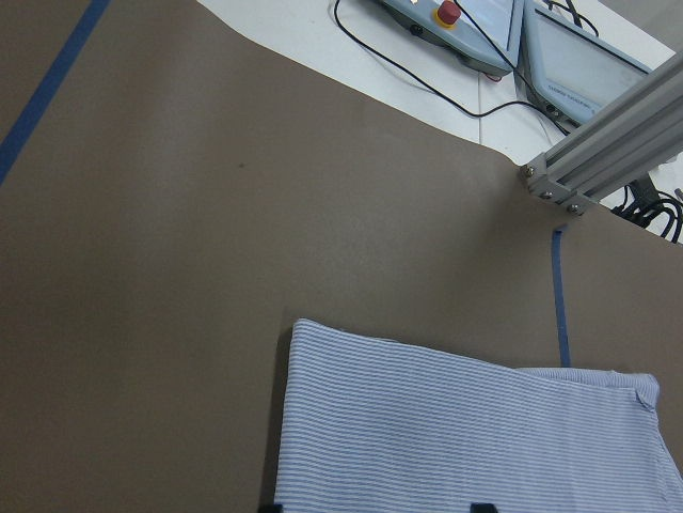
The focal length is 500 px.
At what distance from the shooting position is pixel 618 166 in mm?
405

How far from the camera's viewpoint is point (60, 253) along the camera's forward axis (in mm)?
258

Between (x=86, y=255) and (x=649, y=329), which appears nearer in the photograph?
(x=86, y=255)

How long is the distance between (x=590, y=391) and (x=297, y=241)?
25.1 cm

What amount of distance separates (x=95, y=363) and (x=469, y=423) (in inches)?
8.88

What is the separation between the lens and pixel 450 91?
0.66 meters

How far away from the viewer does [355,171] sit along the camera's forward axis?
0.37m

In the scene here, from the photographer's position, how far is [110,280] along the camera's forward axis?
26.3cm

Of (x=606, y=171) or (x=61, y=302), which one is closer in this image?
(x=61, y=302)

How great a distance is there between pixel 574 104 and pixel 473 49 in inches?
7.12

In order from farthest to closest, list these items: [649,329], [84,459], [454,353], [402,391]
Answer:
[649,329] → [454,353] → [402,391] → [84,459]

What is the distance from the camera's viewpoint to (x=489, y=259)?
0.40 meters

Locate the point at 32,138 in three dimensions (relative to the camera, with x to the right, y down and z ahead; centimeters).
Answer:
(-17.3, -6.8, 27.7)

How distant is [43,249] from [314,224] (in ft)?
0.52

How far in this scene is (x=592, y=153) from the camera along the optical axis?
398mm

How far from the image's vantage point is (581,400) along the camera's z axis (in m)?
0.37

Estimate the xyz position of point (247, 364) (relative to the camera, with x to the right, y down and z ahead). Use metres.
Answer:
(-0.053, 0.059, 0.277)

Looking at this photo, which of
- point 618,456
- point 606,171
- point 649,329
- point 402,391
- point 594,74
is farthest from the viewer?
point 594,74

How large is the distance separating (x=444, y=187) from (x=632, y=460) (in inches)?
9.92

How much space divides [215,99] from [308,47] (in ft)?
0.87

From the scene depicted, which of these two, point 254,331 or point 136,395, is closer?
point 136,395

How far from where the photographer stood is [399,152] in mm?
405

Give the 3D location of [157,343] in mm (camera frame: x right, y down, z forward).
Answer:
(-97, 44, 261)
